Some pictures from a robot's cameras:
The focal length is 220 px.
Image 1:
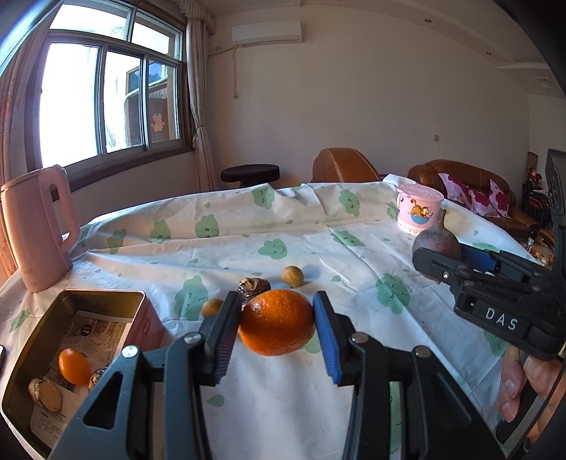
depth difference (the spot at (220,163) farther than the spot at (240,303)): 231.1 centimetres.
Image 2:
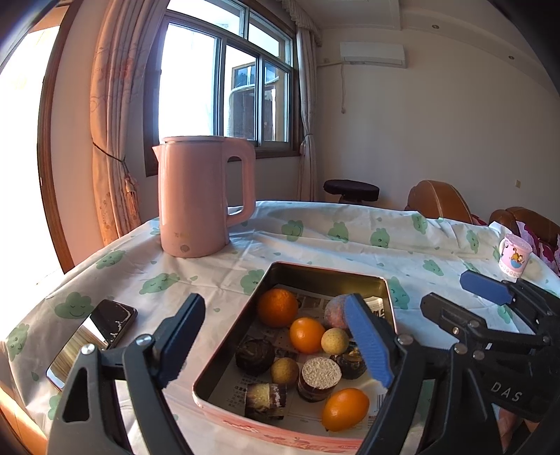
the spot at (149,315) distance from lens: 22.9 centimetres.
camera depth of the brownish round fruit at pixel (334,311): 20.0 centimetres.
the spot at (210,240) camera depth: 37.8 centimetres.
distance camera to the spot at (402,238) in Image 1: 35.2 centimetres.
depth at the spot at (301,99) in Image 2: 194.9 centimetres.
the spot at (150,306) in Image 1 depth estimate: 17.6 centimetres.
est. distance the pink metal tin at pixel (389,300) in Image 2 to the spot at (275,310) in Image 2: 12.4 centimetres.
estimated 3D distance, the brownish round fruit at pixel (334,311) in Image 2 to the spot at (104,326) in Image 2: 27.2 centimetres.
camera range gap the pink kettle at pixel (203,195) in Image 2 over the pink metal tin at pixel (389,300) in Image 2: 14.5 centimetres.
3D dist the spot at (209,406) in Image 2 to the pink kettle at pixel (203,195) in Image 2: 31.5 centimetres.
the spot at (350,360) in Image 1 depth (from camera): 6.7 centimetres.
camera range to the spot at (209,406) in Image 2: 10.2 centimetres.
